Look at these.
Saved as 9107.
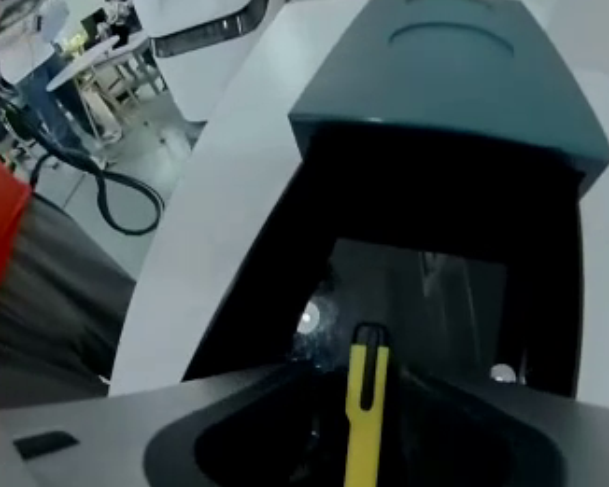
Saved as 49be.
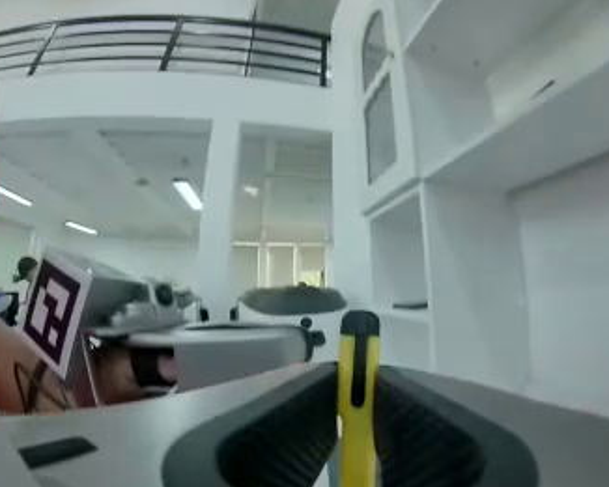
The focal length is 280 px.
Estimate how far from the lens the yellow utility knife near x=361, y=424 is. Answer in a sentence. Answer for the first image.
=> Seen from the camera, the yellow utility knife near x=361, y=424 lies at a depth of 4.1 inches.
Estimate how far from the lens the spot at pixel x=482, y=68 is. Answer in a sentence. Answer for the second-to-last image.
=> Looking through the camera, the spot at pixel x=482, y=68 is about 4.8 inches away.
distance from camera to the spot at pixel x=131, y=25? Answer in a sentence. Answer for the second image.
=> From the lens, the spot at pixel x=131, y=25 is about 85.6 inches away.
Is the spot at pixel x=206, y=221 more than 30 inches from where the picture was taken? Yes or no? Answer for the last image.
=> Yes
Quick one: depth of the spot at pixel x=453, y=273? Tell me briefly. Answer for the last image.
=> The spot at pixel x=453, y=273 sits 17.5 inches from the camera.
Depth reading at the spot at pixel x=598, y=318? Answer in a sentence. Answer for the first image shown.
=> Relative to the camera, the spot at pixel x=598, y=318 sits at a depth of 4.6 inches.
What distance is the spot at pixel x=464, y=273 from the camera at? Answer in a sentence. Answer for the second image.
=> Measured from the camera, the spot at pixel x=464, y=273 is 17.5 inches away.
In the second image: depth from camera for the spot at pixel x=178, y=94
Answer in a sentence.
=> From the lens, the spot at pixel x=178, y=94 is about 77.4 inches away.
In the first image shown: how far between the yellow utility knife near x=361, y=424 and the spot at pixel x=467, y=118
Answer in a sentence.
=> Going straight from the yellow utility knife near x=361, y=424 to the spot at pixel x=467, y=118 covers 5.6 inches.
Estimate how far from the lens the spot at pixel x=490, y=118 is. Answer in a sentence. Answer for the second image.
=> Looking through the camera, the spot at pixel x=490, y=118 is about 20.2 inches away.
